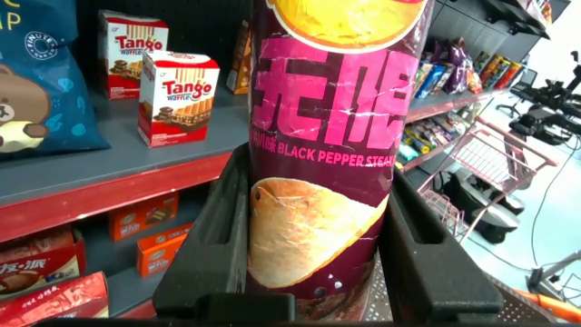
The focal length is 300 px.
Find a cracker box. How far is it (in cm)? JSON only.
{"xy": [180, 74], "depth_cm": 41.2}
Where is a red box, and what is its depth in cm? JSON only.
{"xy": [43, 255], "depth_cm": 58.6}
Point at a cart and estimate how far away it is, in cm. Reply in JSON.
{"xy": [475, 150], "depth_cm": 174.3}
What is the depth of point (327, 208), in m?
0.086
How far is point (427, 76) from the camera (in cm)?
116.3
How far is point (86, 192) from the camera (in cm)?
38.1
